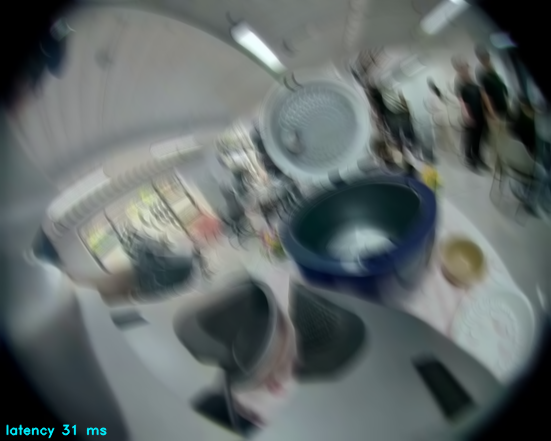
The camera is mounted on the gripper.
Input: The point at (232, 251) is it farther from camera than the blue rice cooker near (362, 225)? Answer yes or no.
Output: yes
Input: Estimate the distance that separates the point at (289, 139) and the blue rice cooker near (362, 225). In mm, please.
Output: Around 282 mm.
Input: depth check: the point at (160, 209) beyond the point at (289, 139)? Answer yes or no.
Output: yes
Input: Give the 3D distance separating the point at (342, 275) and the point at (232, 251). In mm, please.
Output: My estimate is 2711 mm.
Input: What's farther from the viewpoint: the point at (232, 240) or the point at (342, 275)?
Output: The point at (232, 240) is farther.
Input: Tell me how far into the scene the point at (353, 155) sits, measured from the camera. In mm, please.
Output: Roughly 277 mm.
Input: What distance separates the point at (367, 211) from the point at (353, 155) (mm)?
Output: Straight line: 143 mm.
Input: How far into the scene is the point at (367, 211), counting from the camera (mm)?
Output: 272 mm from the camera.
